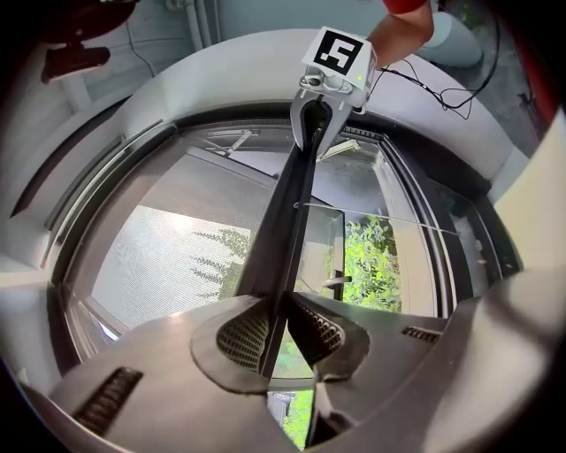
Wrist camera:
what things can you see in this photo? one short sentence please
there's a window with a mesh screen, a long black bar, metal gripper jaws, a white block with a black and white marker, part of someone's arm, some cables and leaves outside.
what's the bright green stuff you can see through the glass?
it's leafy plants growing outside.
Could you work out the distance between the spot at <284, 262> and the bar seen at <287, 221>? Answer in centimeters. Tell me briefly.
As the crow flies, the spot at <284, 262> to the bar seen at <287, 221> is 4.1 centimeters.
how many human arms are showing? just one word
one
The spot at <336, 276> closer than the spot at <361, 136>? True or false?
False.
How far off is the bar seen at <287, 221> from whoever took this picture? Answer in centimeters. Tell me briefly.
The camera sees the bar seen at <287, 221> at a depth of 13.7 centimeters.
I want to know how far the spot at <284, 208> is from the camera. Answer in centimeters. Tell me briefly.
Measured from the camera, the spot at <284, 208> is 14.2 centimeters away.
